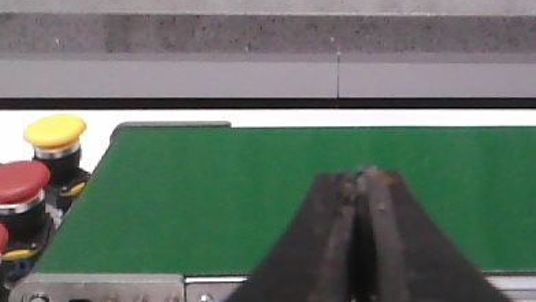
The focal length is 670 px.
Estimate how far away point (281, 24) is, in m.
0.60
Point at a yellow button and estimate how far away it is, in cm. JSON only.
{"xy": [54, 132], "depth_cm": 44.1}
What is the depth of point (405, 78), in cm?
64.1
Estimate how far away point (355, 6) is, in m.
0.62
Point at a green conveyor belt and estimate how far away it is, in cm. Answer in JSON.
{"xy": [191, 201], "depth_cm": 38.2}
